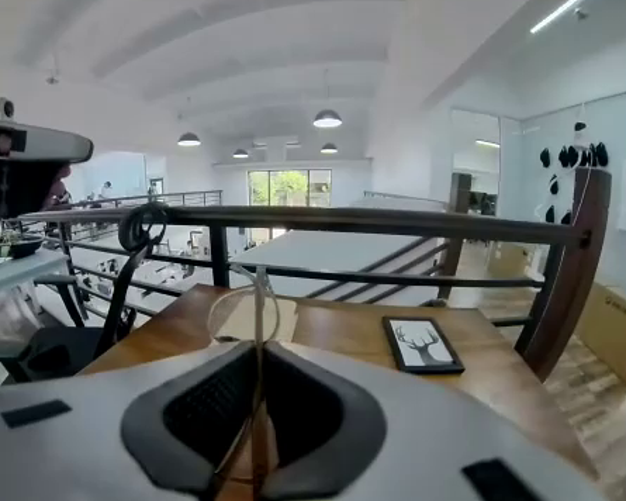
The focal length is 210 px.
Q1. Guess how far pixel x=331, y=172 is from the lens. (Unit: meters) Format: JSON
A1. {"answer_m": 6.42}

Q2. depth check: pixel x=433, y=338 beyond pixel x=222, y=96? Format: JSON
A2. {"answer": false}

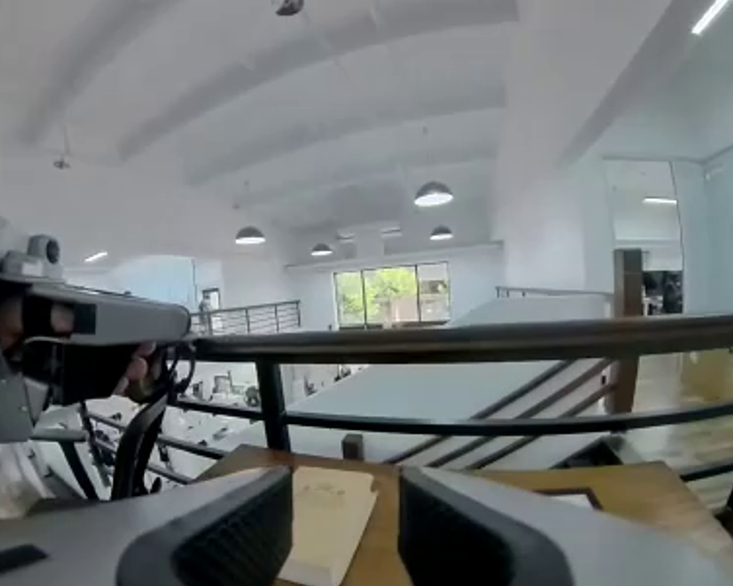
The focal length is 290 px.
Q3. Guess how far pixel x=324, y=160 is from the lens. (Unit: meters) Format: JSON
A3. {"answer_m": 4.76}

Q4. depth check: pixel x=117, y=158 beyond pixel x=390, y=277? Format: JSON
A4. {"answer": false}

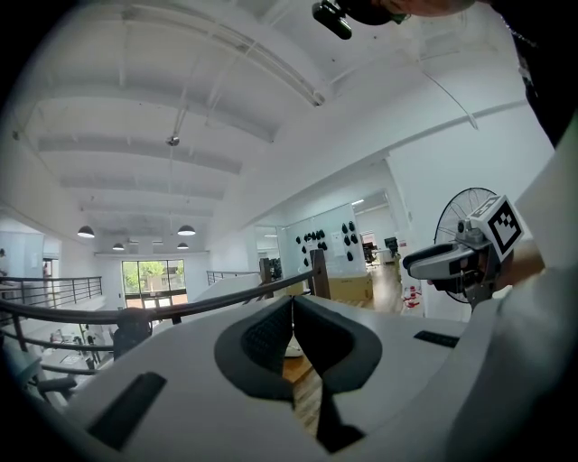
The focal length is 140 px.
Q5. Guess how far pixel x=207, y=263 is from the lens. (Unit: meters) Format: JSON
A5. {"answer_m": 5.61}

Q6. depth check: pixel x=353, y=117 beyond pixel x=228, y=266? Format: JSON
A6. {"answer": false}

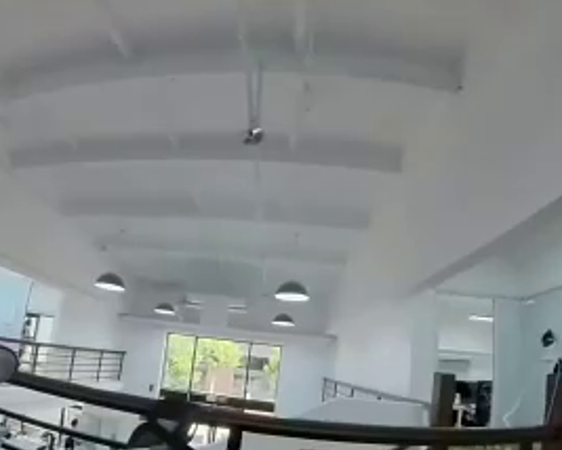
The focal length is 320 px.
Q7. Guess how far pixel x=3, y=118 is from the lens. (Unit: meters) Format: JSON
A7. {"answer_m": 3.14}

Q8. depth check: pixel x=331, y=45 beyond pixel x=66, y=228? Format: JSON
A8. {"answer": false}

